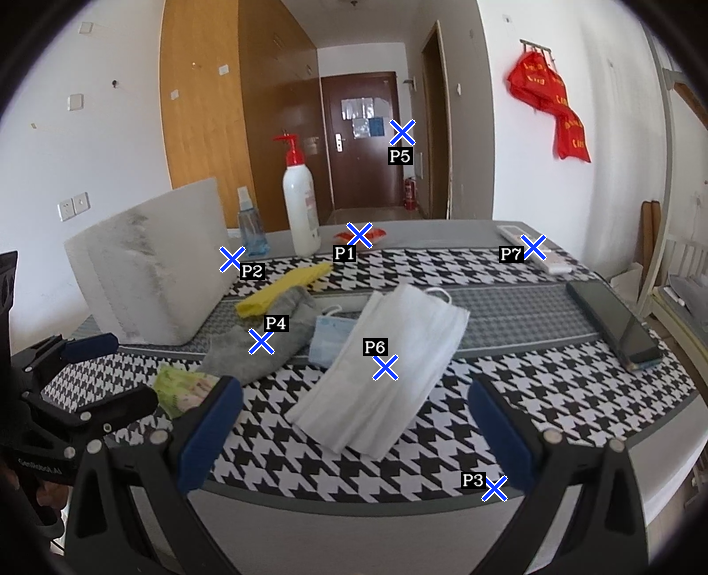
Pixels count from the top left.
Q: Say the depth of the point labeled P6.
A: Around 15.9 centimetres.
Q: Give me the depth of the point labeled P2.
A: Around 37.0 centimetres.
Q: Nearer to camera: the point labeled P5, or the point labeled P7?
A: The point labeled P7.
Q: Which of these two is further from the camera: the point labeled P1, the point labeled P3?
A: The point labeled P1.
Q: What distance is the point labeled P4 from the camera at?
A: Around 22.7 centimetres.
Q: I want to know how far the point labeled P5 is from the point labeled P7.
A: Around 354.9 centimetres.
